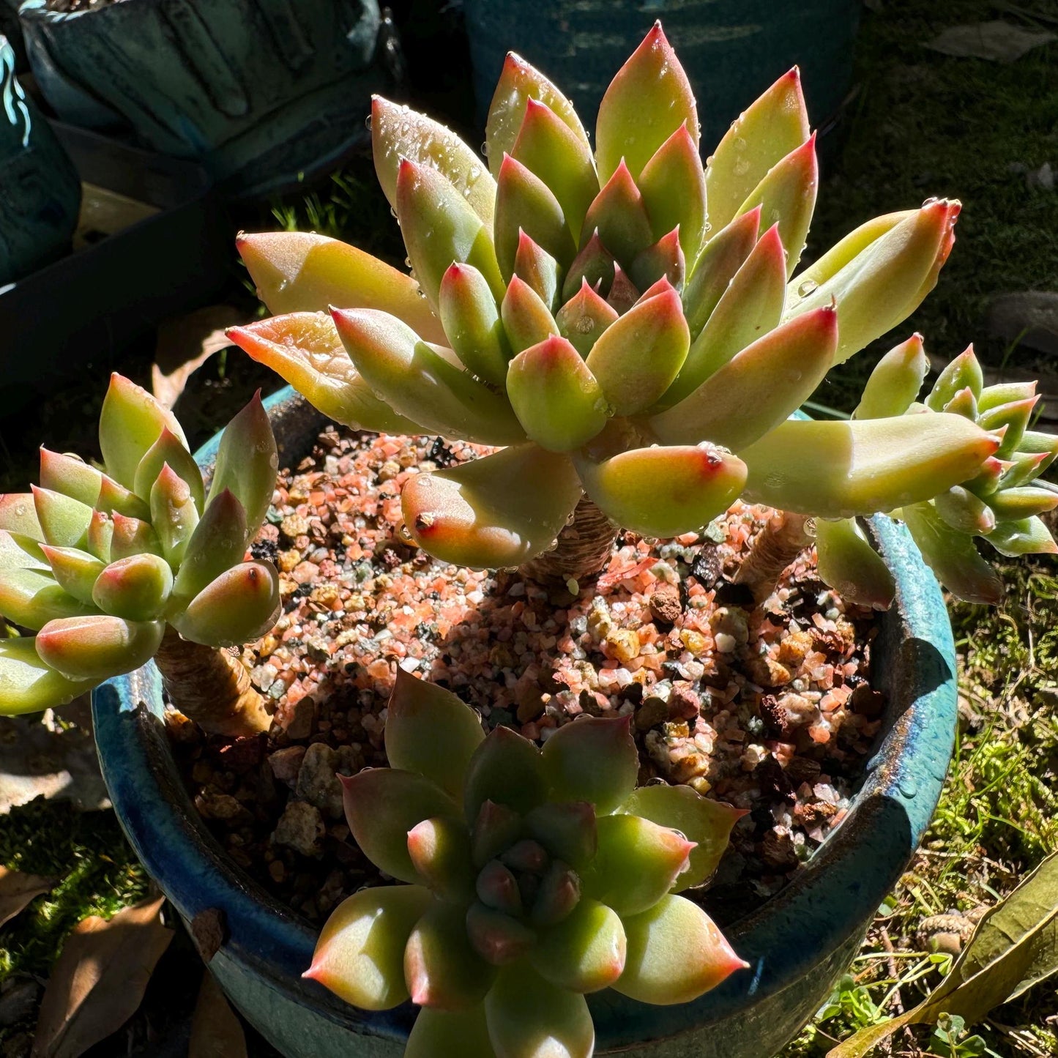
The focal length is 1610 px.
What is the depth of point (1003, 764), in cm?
40.5
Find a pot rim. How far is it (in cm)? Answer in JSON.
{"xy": [619, 1021], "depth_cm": 25.4}
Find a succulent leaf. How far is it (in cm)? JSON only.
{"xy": [862, 463], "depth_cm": 23.9}
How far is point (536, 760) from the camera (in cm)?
25.3
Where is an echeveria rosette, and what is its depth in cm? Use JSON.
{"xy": [613, 315], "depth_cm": 24.2}
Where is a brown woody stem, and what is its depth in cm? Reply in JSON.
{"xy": [211, 687], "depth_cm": 28.6}
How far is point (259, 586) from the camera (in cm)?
24.7
